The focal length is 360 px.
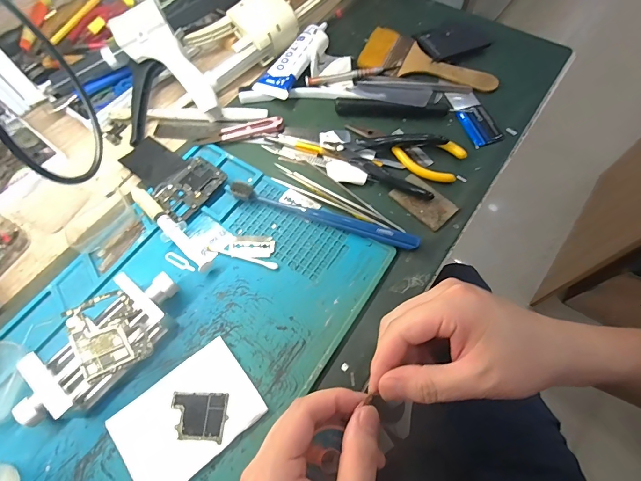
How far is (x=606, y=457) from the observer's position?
0.854 meters

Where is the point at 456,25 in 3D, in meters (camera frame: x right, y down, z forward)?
(0.174, -0.273, 0.458)

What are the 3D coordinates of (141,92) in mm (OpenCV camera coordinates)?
(-201, -165, 401)

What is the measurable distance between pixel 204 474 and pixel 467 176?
1.147 ft

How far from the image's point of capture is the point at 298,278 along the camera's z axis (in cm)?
32.4

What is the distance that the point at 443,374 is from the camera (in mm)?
215

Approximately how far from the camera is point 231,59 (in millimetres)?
417

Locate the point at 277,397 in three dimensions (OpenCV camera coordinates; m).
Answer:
(-0.033, 0.122, 0.280)

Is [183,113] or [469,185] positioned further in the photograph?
[183,113]

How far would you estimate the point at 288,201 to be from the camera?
14.14 inches

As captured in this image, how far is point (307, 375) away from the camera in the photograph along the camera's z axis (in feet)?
0.939

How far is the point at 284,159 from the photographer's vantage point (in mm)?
387

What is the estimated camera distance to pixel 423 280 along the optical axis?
320mm

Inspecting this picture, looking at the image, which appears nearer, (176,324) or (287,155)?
(176,324)

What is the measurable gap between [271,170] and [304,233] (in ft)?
0.275

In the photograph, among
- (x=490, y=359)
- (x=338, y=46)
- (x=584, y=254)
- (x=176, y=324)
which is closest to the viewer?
(x=490, y=359)

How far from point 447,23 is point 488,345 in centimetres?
42.8

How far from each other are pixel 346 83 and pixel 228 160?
168 millimetres

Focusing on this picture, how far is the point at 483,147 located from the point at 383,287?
0.193 metres

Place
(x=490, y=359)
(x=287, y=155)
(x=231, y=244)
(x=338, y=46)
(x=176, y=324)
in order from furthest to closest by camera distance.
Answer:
1. (x=338, y=46)
2. (x=287, y=155)
3. (x=231, y=244)
4. (x=176, y=324)
5. (x=490, y=359)

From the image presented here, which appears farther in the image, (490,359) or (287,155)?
(287,155)

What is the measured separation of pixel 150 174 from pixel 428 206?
287 mm

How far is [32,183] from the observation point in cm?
37.9
